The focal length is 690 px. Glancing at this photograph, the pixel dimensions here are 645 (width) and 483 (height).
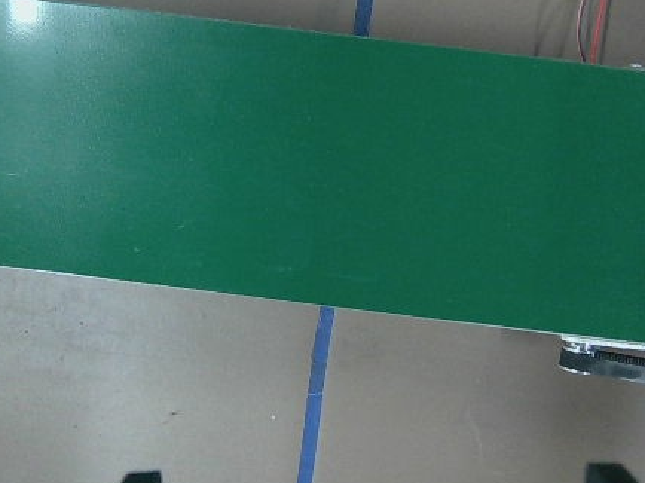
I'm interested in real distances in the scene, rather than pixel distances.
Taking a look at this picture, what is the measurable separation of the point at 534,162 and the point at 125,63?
22.9 cm

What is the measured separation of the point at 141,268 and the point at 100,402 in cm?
13.4

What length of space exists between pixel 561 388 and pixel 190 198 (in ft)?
0.90

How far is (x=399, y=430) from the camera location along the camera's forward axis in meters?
0.47

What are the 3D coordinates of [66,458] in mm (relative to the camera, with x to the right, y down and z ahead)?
(-175, 148, 472)

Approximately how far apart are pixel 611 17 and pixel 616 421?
26.5 centimetres

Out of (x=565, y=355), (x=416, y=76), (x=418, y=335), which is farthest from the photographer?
(x=418, y=335)

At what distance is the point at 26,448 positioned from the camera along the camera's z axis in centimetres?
47.1

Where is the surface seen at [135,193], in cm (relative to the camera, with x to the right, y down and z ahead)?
(-10.3, -2.6, 38.2)

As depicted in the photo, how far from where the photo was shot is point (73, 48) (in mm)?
375

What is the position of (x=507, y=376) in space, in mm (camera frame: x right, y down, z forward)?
(123, 90, 463)

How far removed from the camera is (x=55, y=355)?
0.47m

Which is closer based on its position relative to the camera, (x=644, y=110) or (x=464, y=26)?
(x=644, y=110)

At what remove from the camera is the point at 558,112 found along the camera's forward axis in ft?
1.22

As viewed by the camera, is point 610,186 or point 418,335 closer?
point 610,186

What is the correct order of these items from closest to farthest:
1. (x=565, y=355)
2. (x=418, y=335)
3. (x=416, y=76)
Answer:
(x=416, y=76) → (x=565, y=355) → (x=418, y=335)

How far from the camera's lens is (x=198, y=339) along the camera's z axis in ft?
1.52

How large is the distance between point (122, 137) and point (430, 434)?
0.28 meters

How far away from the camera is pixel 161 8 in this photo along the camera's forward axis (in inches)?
17.32

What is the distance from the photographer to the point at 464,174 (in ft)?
1.24

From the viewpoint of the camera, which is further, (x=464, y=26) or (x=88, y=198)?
(x=464, y=26)

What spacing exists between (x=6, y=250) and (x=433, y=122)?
0.25 meters

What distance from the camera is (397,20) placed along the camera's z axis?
0.44 meters
